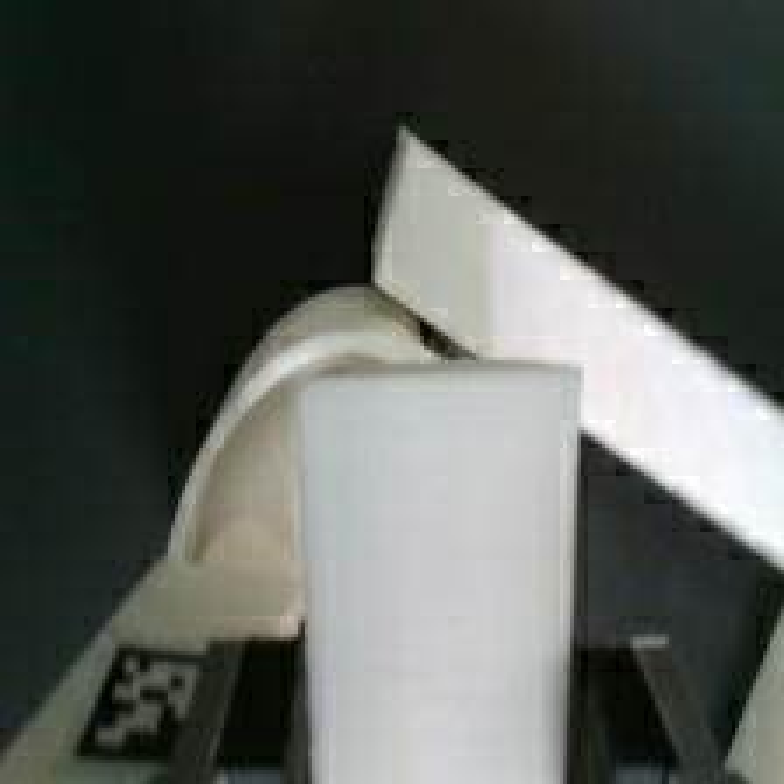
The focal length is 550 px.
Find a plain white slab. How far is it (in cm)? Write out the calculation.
Location: (439, 498)
Endpoints: (306, 574), (572, 574)
Size in the image = 572 - 306 = 266 px
Physical size: about 3.7 cm
Distance = focal length * physical size / size in the image = 550 * 3.7 / 266 = 7.7 cm
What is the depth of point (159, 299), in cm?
15.5
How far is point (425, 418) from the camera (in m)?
0.07
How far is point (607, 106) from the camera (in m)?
0.15
